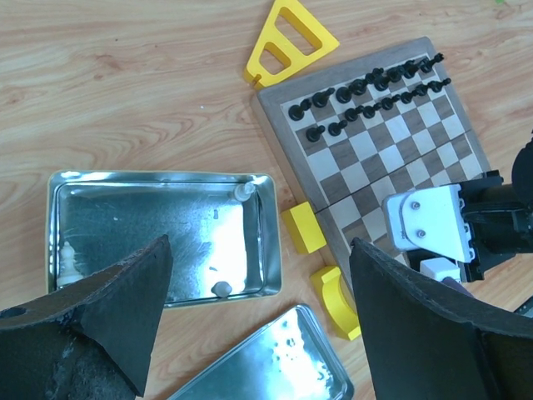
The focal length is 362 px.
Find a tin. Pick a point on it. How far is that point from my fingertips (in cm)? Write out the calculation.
Where the fingertips would meet: pixel (260, 245), depth ≈ 14.9 cm
Tin: pixel (63, 192), depth ≈ 31.7 cm
Forward = object depth - fingertip depth = 31.7 - 14.9 = 16.8 cm
Right of the fingertips ≈ -17.5 cm
Down from the fingertips ≈ -2.7 cm
Total distance = sqrt(forward^2 + right^2 + down^2) = sqrt(16.8^2 + (-17.5)^2 + (-2.7)^2) = 24.4 cm
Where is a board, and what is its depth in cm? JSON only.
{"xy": [395, 142], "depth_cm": 44.1}
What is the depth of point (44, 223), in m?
0.31
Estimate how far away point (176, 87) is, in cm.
37.4
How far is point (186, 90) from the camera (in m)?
0.38
